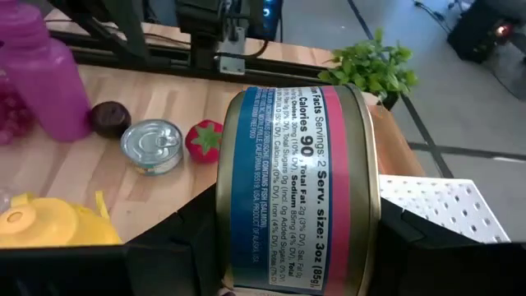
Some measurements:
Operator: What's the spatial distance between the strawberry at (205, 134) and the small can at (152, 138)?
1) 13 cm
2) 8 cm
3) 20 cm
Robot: 2) 8 cm
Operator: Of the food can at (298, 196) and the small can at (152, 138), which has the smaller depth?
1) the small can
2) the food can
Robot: 2) the food can
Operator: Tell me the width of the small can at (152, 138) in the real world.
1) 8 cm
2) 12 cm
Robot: 1) 8 cm
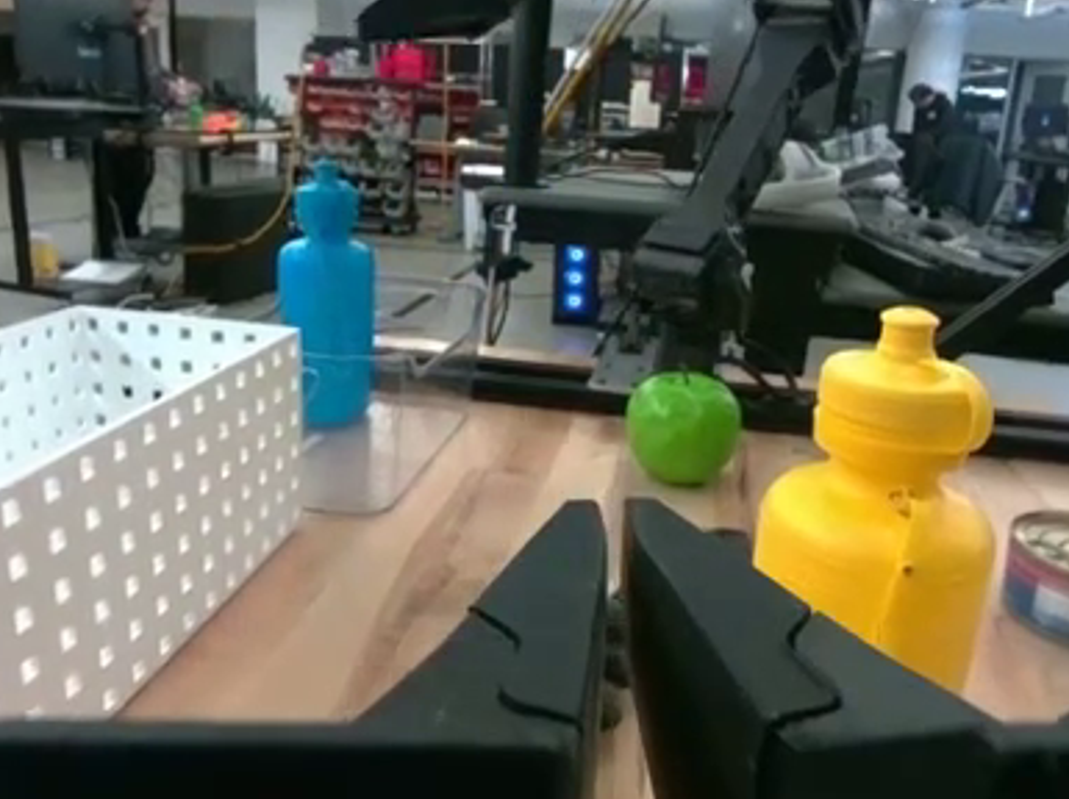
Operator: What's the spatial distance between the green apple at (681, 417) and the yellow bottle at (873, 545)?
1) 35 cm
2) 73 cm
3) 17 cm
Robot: 1) 35 cm
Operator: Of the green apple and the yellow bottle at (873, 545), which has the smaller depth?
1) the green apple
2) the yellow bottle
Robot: 2) the yellow bottle
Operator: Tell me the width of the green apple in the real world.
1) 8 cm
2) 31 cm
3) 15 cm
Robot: 1) 8 cm
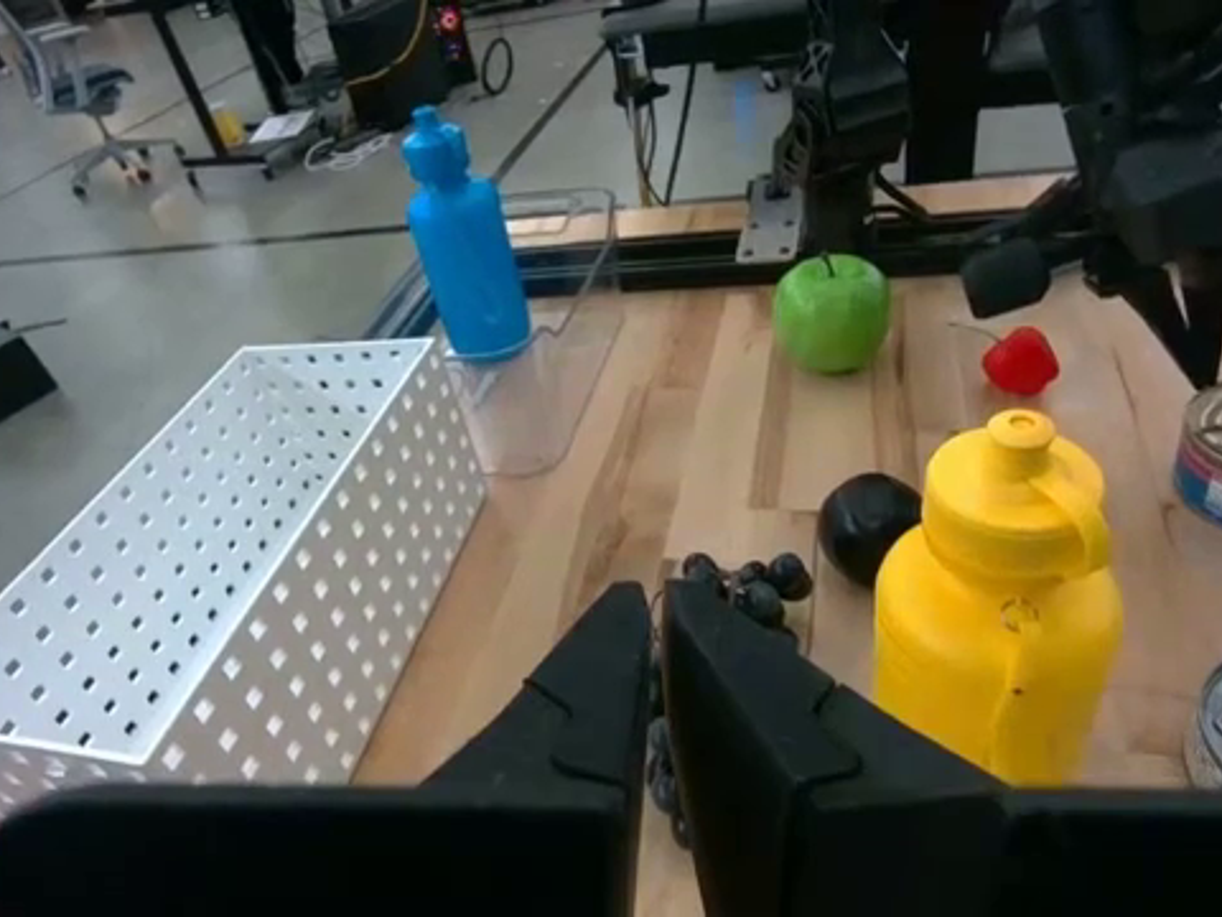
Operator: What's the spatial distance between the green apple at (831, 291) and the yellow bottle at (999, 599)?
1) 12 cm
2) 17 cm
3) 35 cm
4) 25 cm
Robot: 3) 35 cm
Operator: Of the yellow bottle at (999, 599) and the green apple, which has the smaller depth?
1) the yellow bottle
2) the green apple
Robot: 1) the yellow bottle
